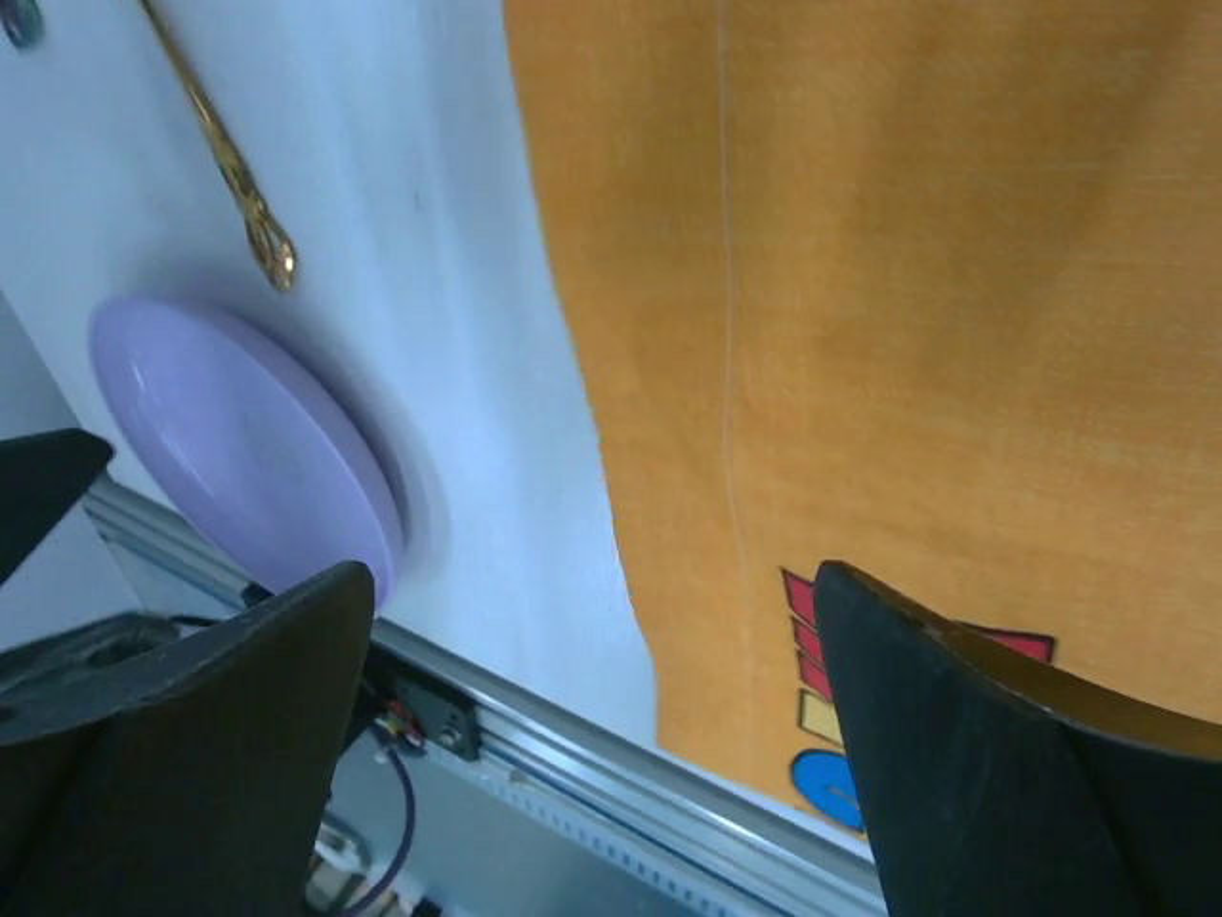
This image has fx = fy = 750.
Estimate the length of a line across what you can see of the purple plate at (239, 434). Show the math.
Actual size ≈ 18.9 cm
Edge pixels: (105, 303), (390, 588)
Size in pixels = √((390 − 105)² + (588 − 303)²) = 403 px
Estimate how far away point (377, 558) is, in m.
0.399
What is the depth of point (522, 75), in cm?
19.9
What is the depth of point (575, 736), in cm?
42.9
